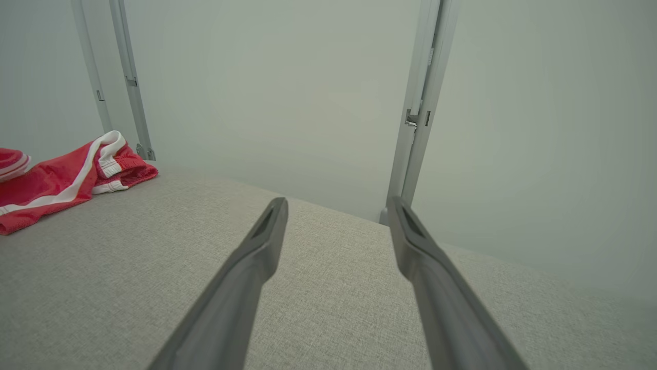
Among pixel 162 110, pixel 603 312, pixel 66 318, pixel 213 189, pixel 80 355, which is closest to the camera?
pixel 80 355

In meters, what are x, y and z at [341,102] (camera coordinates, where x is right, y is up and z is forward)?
(0.031, 0.201, 0.617)

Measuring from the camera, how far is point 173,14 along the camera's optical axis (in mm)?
714

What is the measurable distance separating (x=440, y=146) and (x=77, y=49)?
1078 mm

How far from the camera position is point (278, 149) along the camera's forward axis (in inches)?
29.16

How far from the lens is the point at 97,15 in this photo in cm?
74.9

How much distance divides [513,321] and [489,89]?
0.45m

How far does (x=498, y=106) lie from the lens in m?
0.51

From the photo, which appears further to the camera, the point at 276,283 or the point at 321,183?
the point at 321,183

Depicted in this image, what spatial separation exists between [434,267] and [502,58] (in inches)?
22.46

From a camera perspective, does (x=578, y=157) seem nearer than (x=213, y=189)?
No

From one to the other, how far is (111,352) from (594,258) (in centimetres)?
83.7

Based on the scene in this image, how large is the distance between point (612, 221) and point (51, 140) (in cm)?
146.3

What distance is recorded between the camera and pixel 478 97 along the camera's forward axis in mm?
513

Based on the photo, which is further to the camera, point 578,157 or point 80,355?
point 578,157

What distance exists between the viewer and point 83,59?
73.9 centimetres

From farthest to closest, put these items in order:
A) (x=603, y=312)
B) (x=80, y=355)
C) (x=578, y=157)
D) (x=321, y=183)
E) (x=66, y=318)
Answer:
(x=321, y=183) → (x=578, y=157) → (x=603, y=312) → (x=66, y=318) → (x=80, y=355)

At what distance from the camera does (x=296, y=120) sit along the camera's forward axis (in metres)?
0.68

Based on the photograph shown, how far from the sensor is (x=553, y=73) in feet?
1.48

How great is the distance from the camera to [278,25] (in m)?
0.61

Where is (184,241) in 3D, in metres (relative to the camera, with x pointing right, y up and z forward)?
(-0.168, -0.066, 0.291)

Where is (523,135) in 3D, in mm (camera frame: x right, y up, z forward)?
(399, 99, 508)

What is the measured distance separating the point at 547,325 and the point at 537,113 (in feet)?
1.40
